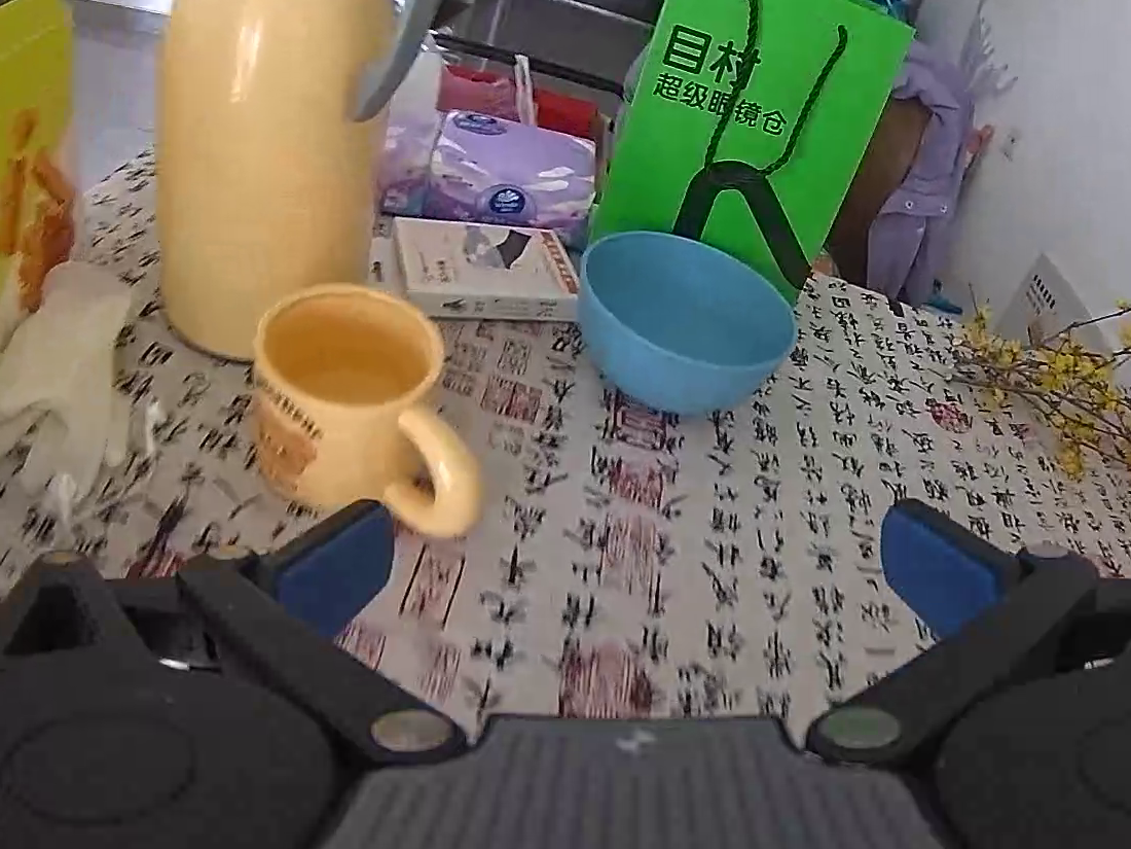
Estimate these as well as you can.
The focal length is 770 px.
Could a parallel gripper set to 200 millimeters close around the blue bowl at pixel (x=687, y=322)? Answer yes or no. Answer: Yes
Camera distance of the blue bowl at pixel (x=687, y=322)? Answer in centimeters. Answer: Approximately 54.8 centimeters
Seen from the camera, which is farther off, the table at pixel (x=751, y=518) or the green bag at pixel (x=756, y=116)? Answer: The green bag
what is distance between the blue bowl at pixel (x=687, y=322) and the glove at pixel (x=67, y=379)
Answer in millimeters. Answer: Approximately 405 millimeters
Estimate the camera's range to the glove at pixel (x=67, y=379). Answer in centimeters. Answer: Approximately 32.1 centimeters
